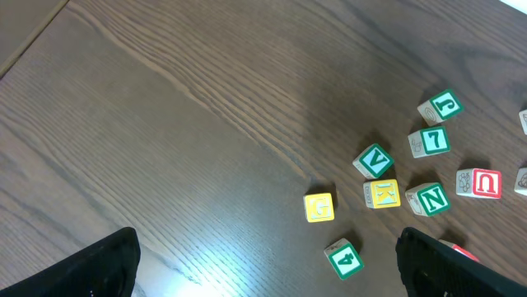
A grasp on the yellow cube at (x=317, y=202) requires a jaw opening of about 3 cm.
